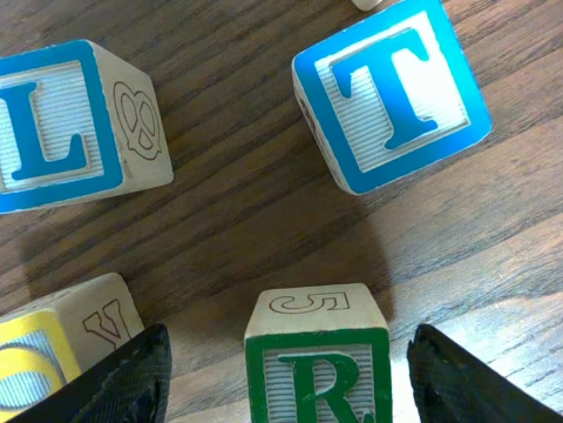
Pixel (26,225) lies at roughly 11.0 centimetres from the camera.
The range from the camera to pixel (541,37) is 9.7 centimetres.
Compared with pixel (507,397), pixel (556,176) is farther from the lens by 4.0 centimetres.
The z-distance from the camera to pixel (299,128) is 10.3 centimetres.
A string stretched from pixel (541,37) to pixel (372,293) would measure 8.1 centimetres.
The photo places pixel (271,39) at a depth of 10.1 centimetres.
